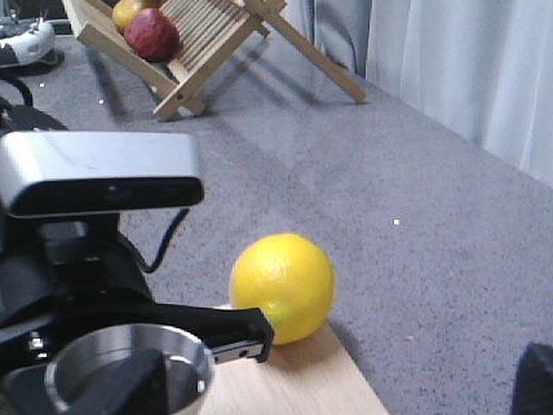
Lining my fingers up with the jigger takes a sideways move of 8 centimeters to the left.
In the gripper's forward direction, the gap from the tips to the jigger measures 8 centimeters.
